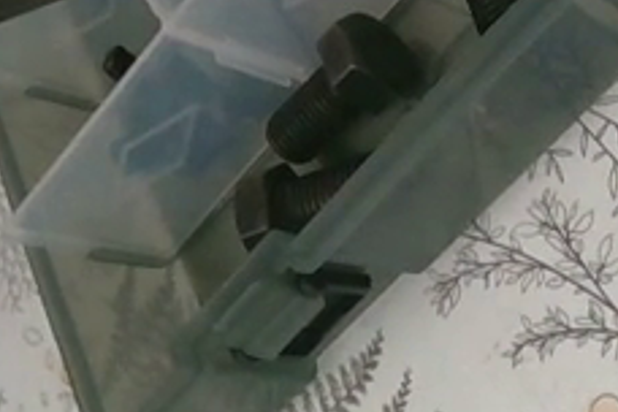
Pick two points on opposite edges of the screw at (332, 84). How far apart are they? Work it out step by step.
Physical size ≈ 4.1 cm
Edges: (267, 127), (399, 41)
Size in pixels = √((399 − 267)² + (127 − 41)²) = 158 px
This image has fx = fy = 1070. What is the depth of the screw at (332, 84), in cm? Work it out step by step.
Distance from the camera = focal length × physical size ÷ size in pixels = 1070 × 4.1 ÷ 158 = 27.8 cm
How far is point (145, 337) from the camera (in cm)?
26.6
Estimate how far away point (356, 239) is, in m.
0.224
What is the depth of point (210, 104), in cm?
27.2
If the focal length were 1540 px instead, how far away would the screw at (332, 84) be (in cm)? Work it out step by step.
Distance from the camera = focal length × physical size ÷ size in pixels = 1540 × 4.1 ÷ 158 = 40.0 cm
